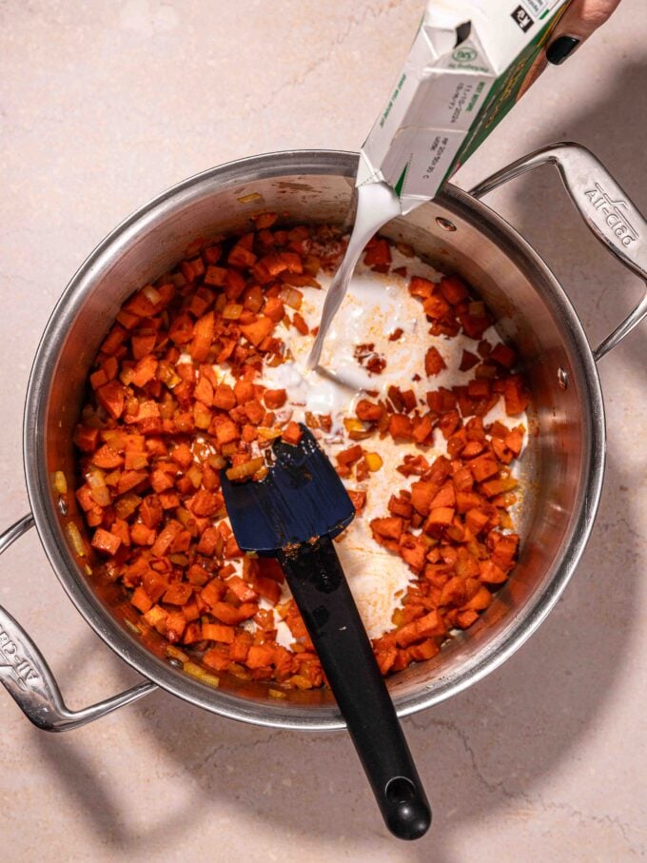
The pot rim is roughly 27.8 cm across.
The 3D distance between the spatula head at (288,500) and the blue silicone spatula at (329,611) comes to 6.7 cm.
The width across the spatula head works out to 6.0 cm.
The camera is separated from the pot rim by 60.9 cm.
